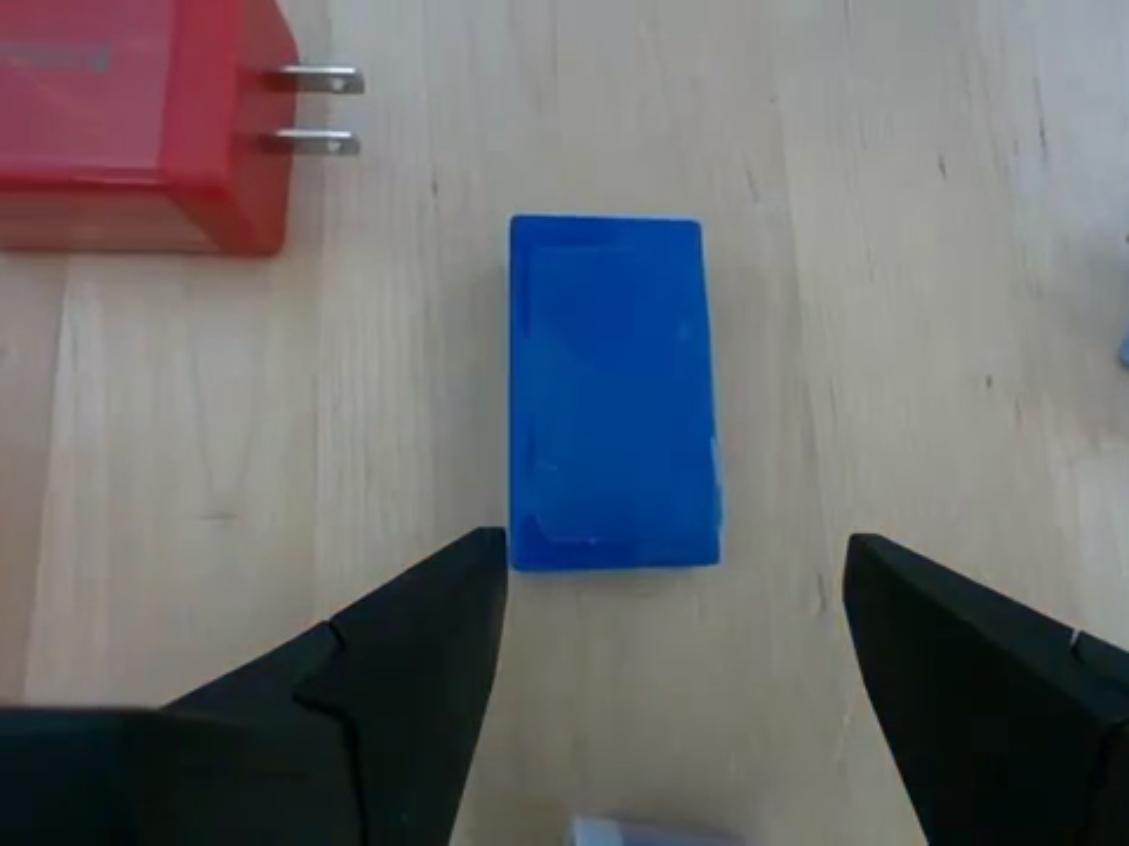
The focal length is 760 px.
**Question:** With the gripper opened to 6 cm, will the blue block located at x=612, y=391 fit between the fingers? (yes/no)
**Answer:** yes

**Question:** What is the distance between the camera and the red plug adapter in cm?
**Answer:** about 12.1 cm

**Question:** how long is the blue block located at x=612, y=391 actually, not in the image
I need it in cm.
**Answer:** about 6.1 cm

